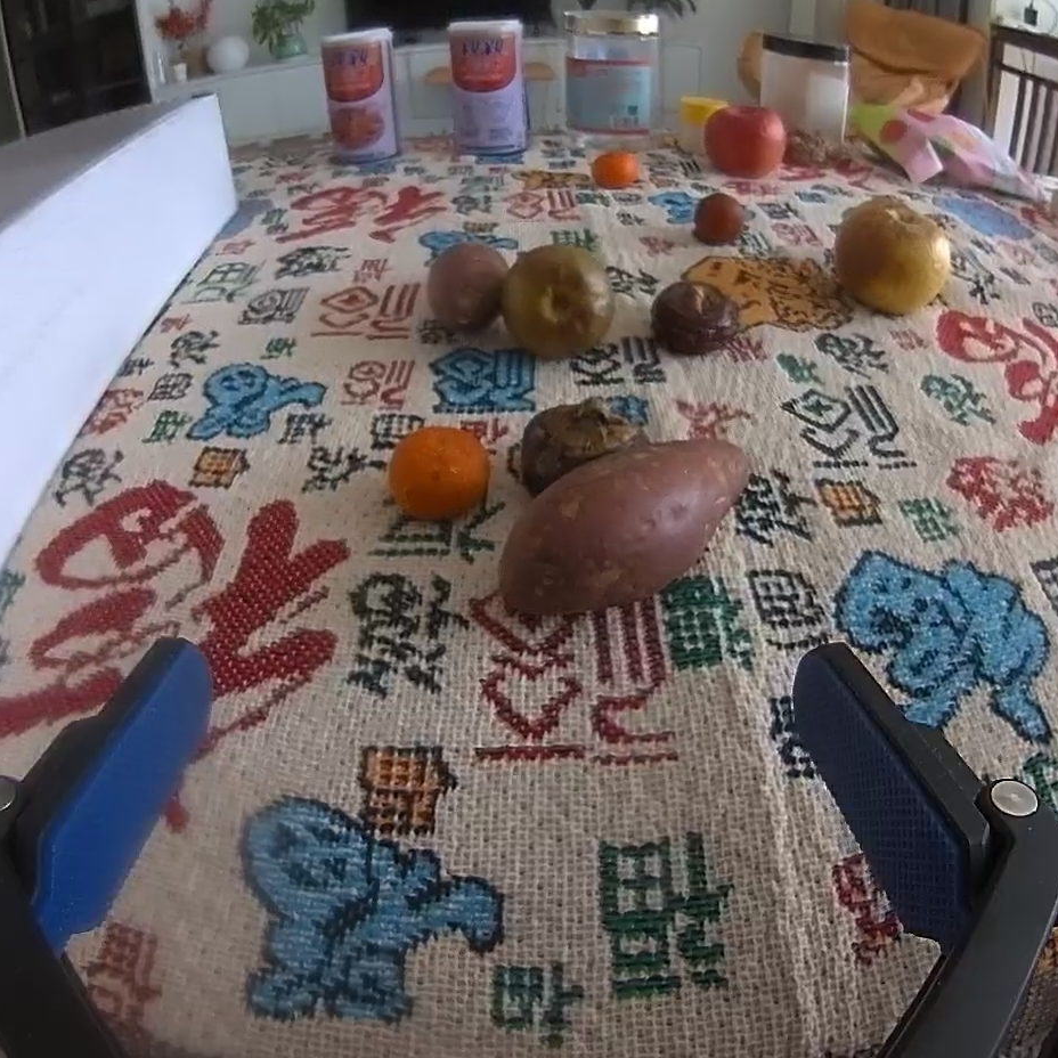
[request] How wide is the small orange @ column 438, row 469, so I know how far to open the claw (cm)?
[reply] 3.3 cm or so.
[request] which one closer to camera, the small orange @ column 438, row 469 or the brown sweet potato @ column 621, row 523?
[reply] Going with the brown sweet potato.
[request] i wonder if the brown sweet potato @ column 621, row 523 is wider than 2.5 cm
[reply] yes
